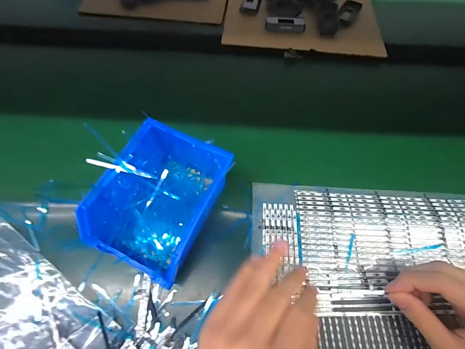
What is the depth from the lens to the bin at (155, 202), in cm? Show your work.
Opposite edges: (182, 133), (117, 258)
Physical span parallel to the image plane: about 15.3 cm
Span in pixels = sqrt((182 - 117)^2 + (258 - 133)^2) = 141 px
Focal length: about 240 px
Depth = focal length * physical span / span in pixels = 240 * 15.3 / 141 = 26.0 cm
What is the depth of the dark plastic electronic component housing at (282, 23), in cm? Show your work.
Opposite edges: (265, 24), (305, 25)
Physical span parallel to the image plane: about 7.7 cm
Span in pixels = sqrt((305 - 265)^2 + (25 - 24)^2) = 40 px
Depth = focal length * physical span / span in pixels = 240 * 7.7 / 40 = 46.2 cm
